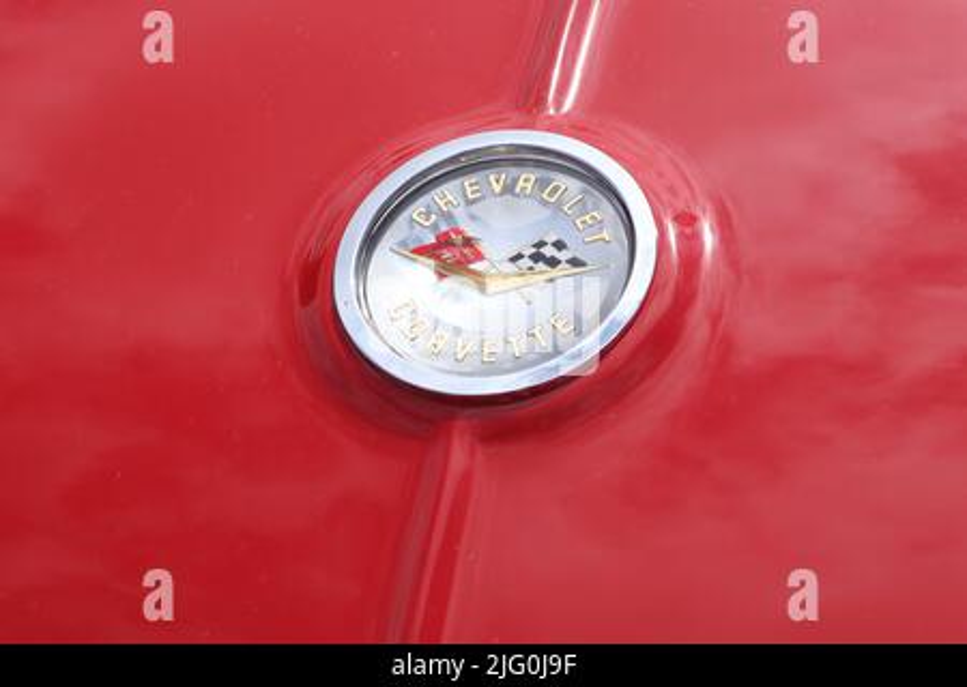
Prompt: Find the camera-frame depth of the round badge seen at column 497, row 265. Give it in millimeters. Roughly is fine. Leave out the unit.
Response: 774

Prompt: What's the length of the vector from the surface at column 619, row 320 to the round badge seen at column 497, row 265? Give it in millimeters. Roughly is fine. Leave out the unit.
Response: 47

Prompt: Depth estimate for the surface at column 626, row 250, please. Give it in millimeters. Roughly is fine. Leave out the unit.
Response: 771

